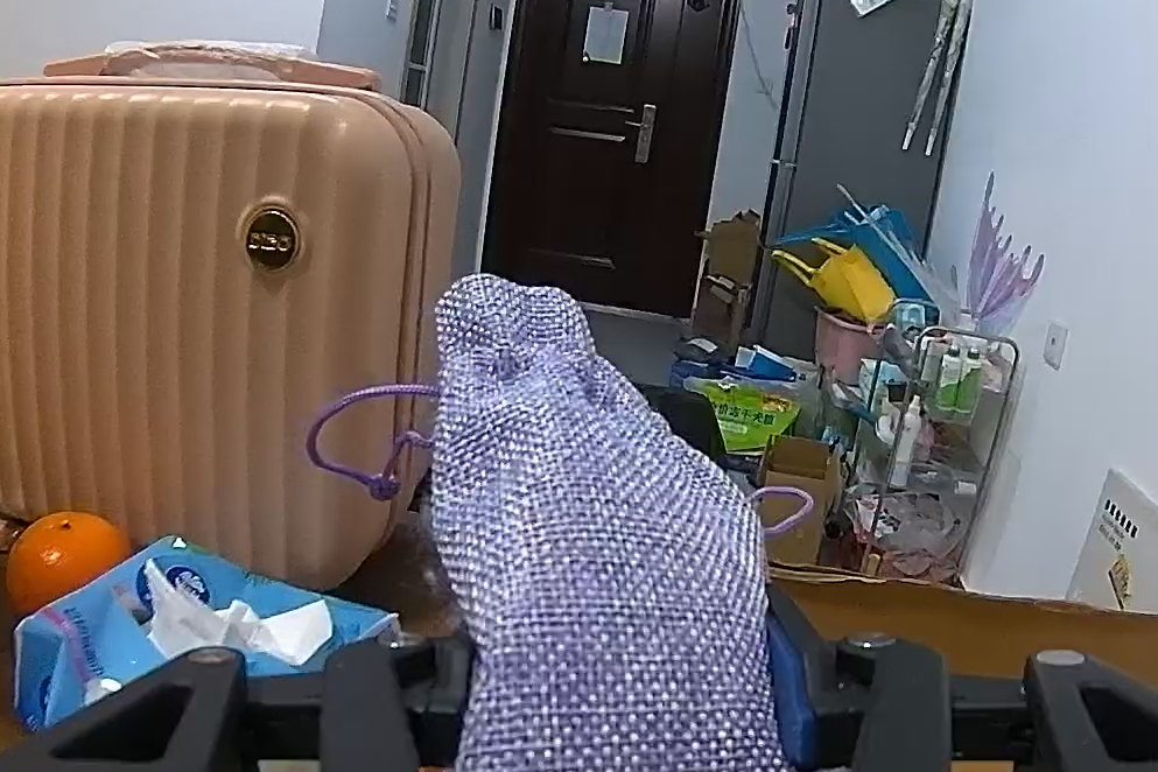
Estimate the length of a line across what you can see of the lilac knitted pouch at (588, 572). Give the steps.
Actual span ≈ 4.6 cm
Opposite edges: (450, 580), (763, 562)
Span in the image = √((763 - 450)² + (580 - 562)²) = 314 px
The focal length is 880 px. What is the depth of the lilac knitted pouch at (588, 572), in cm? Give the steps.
Distance = focal length · actual span / span in the image = 880 · 4.6 / 314 = 12.9 cm
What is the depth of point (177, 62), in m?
0.388
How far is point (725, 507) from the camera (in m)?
0.135
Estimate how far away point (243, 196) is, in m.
0.325
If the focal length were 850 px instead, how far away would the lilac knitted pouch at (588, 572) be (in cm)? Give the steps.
Distance = focal length · actual span / span in the image = 850 · 4.6 / 314 = 12.5 cm
